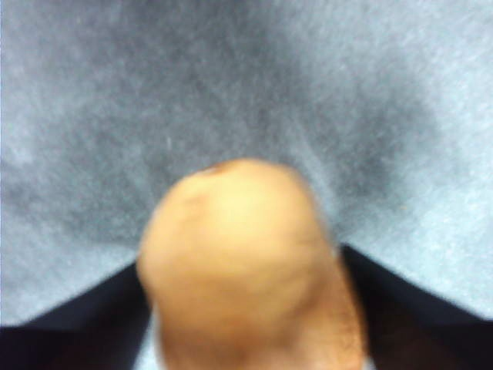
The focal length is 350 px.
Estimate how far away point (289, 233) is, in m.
0.09
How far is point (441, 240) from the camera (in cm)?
14.5
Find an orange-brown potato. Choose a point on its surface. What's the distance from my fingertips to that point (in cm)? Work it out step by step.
Where the fingertips would meet: at (252, 256), depth ≈ 13.3 cm
Orange-brown potato: at (243, 279), depth ≈ 8.6 cm
Forward = object depth − fingertip depth = 8.6 − 13.3 = -4.7 cm
Right of the fingertips ≈ -0.2 cm
Down from the fingertips ≈ -0.4 cm
Distance = √(forward² + right² + down²) = √((-4.7)² + (-0.2)² + (-0.4)²) = 4.7 cm
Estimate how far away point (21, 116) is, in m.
0.13
